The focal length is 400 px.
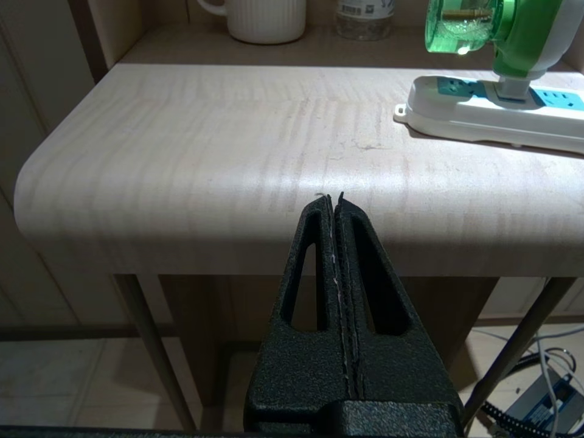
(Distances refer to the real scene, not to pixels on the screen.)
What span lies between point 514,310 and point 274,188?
0.93 metres

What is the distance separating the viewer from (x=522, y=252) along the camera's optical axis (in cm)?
25.7

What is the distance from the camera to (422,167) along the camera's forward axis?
26.4 centimetres

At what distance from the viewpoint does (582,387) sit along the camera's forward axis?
0.83 m

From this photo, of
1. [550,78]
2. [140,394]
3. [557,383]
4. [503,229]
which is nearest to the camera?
[503,229]

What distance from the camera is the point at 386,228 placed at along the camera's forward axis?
249 millimetres

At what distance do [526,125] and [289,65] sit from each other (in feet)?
0.76

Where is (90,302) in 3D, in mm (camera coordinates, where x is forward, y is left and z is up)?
(985, 500, -208)

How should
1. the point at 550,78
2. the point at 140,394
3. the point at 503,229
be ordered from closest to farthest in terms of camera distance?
the point at 503,229
the point at 550,78
the point at 140,394

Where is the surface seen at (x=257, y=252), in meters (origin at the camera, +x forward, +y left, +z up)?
(0.264, 0.023, -0.023)

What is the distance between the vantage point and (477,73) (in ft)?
1.27

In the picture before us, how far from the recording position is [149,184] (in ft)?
0.84

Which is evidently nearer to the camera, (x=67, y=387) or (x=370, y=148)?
(x=370, y=148)

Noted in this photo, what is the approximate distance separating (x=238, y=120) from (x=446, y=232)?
0.570 feet

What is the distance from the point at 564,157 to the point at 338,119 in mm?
161

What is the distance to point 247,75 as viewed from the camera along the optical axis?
1.238 ft

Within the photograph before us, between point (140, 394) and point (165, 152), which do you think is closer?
point (165, 152)

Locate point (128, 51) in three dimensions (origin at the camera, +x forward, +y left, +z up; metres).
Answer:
(0.426, 0.174, 0.179)

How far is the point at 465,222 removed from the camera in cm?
24.8

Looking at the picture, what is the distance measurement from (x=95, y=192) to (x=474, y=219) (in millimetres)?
242

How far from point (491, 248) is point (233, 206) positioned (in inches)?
6.66

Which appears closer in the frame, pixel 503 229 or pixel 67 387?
pixel 503 229

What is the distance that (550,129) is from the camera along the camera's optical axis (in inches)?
10.33
